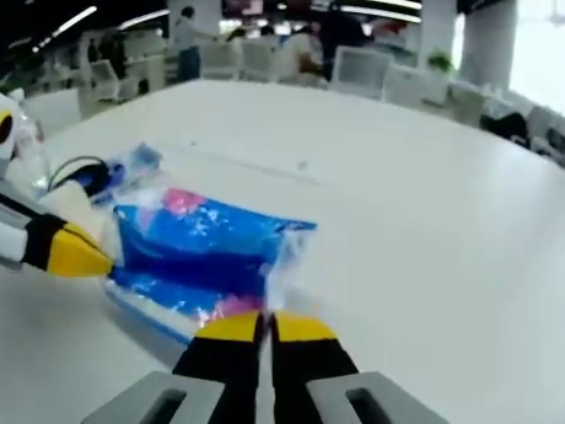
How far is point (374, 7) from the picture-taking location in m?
3.872

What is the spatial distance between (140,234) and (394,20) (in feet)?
19.136

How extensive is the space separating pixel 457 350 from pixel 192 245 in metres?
0.214

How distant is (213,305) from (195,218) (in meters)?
0.058

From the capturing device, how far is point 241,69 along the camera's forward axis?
252.8 cm

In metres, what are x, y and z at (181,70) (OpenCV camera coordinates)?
(-1.287, -1.824, 2.824)

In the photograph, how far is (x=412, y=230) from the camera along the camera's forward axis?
26.5 cm

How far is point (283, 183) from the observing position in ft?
1.082

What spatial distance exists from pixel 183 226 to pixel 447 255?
0.253 metres

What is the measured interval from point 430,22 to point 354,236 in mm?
5751

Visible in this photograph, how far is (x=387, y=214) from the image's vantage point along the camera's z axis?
0.940 ft

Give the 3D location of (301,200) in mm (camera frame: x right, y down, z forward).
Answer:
(22, -13, 301)

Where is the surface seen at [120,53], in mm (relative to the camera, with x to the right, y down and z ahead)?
(-3205, -3180, 3769)

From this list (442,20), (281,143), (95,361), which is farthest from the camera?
(442,20)

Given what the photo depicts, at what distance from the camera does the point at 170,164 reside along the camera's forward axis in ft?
1.196

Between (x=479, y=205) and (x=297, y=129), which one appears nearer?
(x=479, y=205)

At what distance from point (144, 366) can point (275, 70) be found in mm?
2647

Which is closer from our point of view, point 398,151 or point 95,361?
point 95,361

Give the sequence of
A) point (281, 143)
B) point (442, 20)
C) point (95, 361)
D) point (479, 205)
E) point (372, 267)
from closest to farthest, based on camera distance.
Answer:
point (95, 361)
point (372, 267)
point (479, 205)
point (281, 143)
point (442, 20)

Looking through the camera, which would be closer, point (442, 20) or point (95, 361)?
point (95, 361)

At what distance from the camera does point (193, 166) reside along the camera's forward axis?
0.359 meters

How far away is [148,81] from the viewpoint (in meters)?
3.533

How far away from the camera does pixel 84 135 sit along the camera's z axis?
48.6 cm
